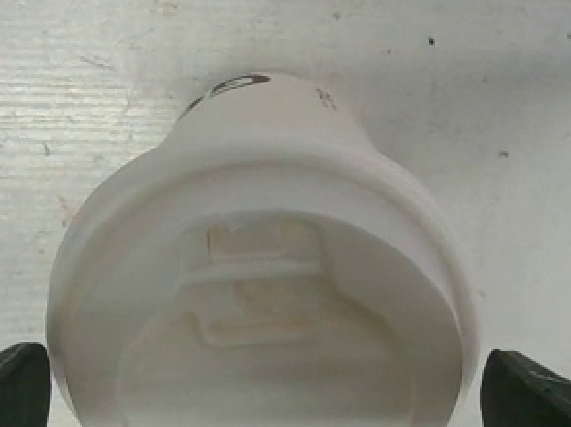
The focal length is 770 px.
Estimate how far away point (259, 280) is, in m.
0.13
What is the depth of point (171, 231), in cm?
12.8
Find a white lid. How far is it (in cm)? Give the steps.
Pixel: (263, 340)
Edges: (50, 342), (473, 320)
Apparent size = √((473 - 50)² + (342 - 320)²) = 424 px
Physical size ≈ 7.8 cm
Depth = focal length × physical size / apparent size = 770 × 7.8 / 424 = 14.2 cm
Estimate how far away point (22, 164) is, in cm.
25.3
